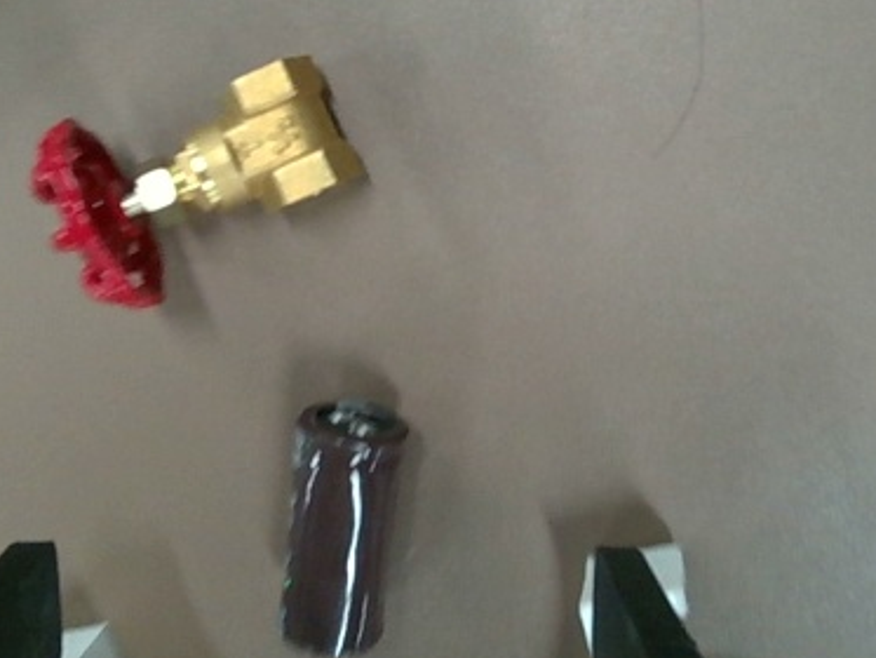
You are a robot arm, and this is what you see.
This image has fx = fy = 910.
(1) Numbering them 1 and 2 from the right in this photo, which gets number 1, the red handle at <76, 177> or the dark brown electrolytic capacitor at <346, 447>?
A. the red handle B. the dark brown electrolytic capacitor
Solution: B
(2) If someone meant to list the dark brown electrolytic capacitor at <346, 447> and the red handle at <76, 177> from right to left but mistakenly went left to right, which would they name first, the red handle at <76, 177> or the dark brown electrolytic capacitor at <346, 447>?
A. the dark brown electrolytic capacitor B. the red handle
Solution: B
